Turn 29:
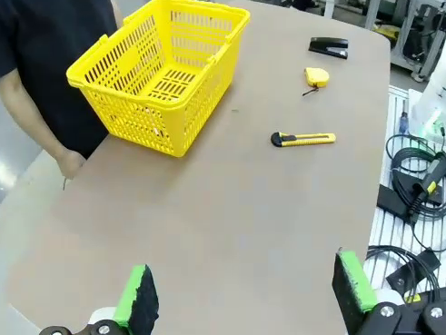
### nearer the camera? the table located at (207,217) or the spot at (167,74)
The table located at (207,217) sits closer.

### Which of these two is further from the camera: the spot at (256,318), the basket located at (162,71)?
The basket located at (162,71), it's more distant.

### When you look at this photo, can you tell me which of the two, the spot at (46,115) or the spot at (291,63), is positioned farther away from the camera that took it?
The spot at (291,63) is farther.

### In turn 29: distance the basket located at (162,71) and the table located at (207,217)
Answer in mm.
About 437 millimetres.

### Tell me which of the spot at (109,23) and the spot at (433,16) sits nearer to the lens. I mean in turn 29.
I'd say the spot at (109,23).

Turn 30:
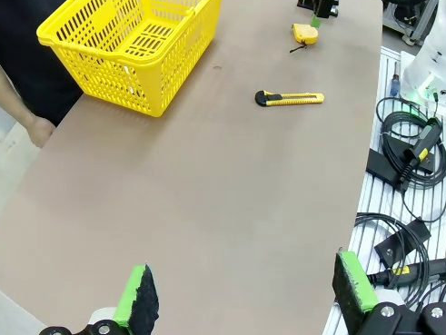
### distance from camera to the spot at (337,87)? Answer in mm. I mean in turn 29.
The spot at (337,87) sits about 813 millimetres away.

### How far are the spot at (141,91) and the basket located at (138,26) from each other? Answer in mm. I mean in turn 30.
About 312 millimetres apart.

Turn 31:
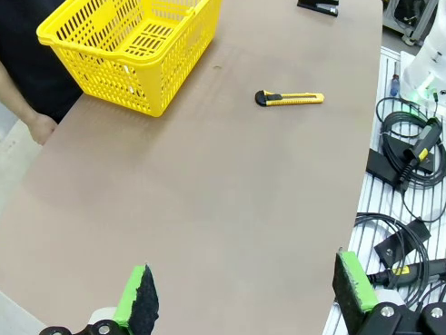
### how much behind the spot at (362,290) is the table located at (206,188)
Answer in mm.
Depth difference is 455 millimetres.

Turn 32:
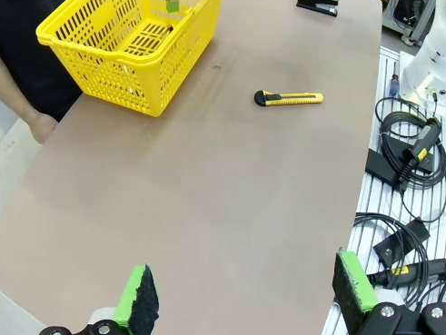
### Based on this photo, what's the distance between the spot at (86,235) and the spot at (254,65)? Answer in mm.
About 492 millimetres apart.

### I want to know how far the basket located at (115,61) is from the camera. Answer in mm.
454 millimetres.

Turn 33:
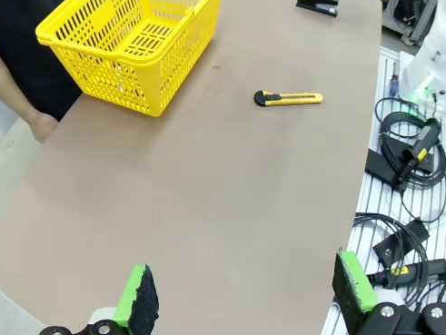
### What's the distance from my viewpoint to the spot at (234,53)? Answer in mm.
It's roughly 723 millimetres from the lens.

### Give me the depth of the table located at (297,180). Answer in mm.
The camera is 573 millimetres from the table located at (297,180).

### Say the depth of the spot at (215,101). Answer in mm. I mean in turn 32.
Roughly 651 millimetres.

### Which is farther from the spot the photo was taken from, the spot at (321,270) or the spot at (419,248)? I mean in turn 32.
The spot at (419,248), it's more distant.

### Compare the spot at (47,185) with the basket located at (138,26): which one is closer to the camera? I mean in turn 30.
That would be the spot at (47,185).

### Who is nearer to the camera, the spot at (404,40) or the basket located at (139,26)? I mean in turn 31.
Should be the basket located at (139,26).

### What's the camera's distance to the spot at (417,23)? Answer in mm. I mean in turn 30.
I'd say 2061 millimetres.

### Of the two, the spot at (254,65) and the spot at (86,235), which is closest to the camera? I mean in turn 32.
The spot at (86,235) is closest.

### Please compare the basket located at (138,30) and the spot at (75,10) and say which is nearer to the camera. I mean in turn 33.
It looks like the spot at (75,10) is nearer.

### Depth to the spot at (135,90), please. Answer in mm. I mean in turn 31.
I'd estimate 541 millimetres.

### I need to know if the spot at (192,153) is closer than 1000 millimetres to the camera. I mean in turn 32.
yes

